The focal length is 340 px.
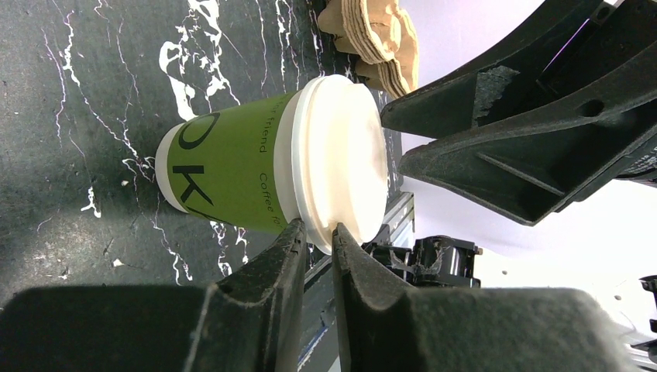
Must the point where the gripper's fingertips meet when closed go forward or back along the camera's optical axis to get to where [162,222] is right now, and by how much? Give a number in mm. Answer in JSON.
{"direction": "forward", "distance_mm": 53}

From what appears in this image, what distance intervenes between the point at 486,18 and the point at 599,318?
711 millimetres

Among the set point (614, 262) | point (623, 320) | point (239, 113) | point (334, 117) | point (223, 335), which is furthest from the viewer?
point (614, 262)

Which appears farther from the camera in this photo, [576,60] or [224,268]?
[224,268]

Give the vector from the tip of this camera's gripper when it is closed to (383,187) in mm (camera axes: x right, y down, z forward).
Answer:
(35, -19, 32)

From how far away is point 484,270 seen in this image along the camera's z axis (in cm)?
42.1

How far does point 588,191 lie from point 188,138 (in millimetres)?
209

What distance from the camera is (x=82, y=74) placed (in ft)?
0.529

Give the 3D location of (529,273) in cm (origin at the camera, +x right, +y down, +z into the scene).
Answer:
(25.8, 10.5, 41.3)

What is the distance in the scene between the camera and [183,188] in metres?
0.182

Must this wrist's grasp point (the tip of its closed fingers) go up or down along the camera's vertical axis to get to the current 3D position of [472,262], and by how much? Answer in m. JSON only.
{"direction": "down", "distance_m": 0.076}

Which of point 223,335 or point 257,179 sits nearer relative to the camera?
point 223,335

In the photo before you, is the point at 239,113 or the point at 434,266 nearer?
the point at 239,113

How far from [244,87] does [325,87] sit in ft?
0.467

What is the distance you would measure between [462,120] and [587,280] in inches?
13.52

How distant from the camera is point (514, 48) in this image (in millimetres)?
173

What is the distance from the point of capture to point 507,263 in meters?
0.423

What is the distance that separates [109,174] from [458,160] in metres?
0.176

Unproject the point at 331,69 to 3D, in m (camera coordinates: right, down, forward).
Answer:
(0.011, -0.143, 0.399)

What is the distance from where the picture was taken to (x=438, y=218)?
2.462ft

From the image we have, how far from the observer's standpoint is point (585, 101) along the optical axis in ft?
0.447

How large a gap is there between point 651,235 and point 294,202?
0.736 m

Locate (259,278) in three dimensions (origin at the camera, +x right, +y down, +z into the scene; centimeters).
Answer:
(-1.6, 2.2, 8.4)

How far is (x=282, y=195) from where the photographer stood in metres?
0.141

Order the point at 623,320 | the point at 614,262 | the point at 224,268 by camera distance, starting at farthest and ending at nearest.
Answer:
1. the point at 614,262
2. the point at 623,320
3. the point at 224,268

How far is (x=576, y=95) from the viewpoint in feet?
0.458

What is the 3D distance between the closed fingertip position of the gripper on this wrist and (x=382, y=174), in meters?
0.052
